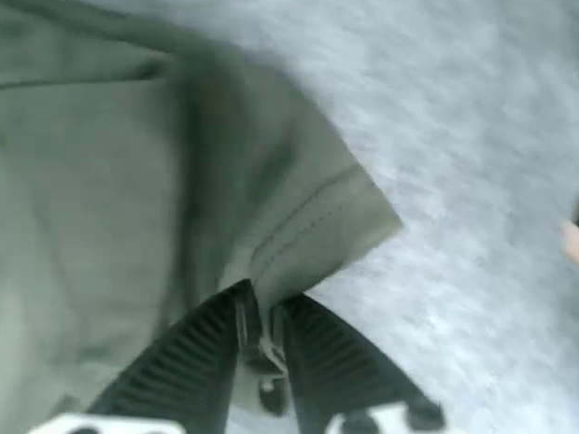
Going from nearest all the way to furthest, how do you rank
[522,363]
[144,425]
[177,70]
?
[144,425]
[177,70]
[522,363]

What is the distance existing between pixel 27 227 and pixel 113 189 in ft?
0.10

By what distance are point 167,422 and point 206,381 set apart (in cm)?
1.3

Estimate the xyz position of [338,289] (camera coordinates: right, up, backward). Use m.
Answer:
(0.018, -0.026, -0.155)

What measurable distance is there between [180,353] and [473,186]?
4.06 inches

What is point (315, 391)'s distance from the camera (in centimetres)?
8.6

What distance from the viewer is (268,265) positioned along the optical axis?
0.13m

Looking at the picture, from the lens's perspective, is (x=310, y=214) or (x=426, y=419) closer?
(x=426, y=419)

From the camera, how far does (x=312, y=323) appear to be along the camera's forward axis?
11.1cm

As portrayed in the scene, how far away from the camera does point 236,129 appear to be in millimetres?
129

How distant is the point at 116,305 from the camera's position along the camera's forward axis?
0.14 m

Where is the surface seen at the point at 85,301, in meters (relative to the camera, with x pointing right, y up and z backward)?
(-0.068, -0.028, -0.142)

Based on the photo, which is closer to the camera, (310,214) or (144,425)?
(144,425)

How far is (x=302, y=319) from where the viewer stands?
0.11m

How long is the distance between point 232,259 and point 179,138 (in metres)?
0.04

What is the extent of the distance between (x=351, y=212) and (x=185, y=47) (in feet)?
0.23

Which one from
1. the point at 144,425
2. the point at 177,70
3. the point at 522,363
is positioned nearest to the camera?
the point at 144,425

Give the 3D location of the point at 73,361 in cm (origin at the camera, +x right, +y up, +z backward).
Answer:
(-7.5, -5.0, -14.7)

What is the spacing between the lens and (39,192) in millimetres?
132

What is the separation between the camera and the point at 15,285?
138mm

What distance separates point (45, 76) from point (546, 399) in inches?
8.51

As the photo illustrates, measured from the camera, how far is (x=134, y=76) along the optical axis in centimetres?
12.6

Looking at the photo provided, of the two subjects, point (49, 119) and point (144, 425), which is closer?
point (144, 425)
